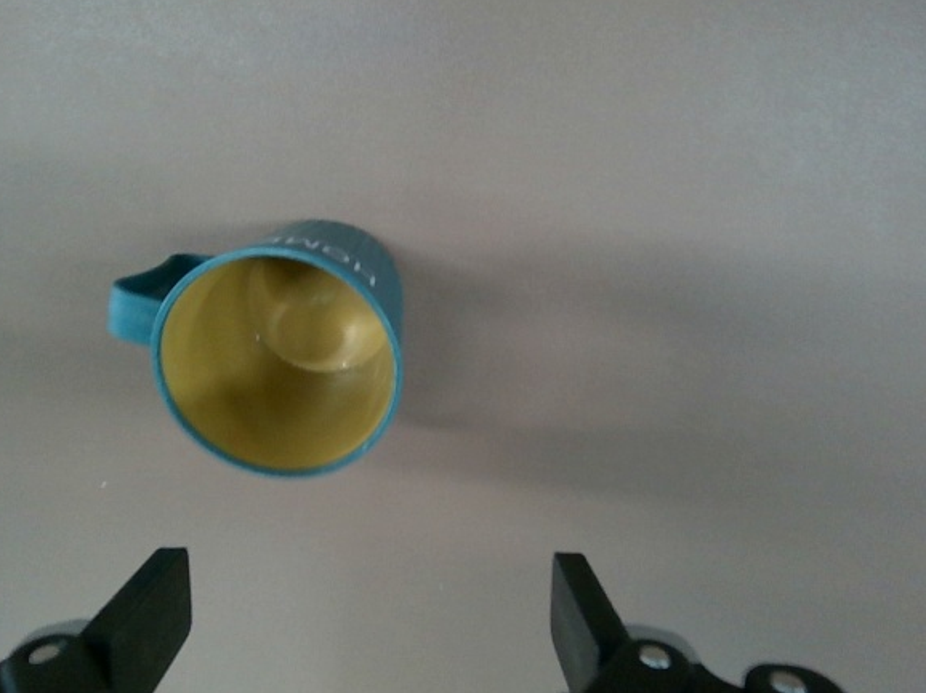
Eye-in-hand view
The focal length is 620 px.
**Question:** Report the distance the cup lies ahead of the fingertips along the gripper's heading.
**Answer:** 146 mm from the fingertips.

**Question:** Give the lateral move that would center the gripper on the cup.
**Answer:** Probably 58 mm left.

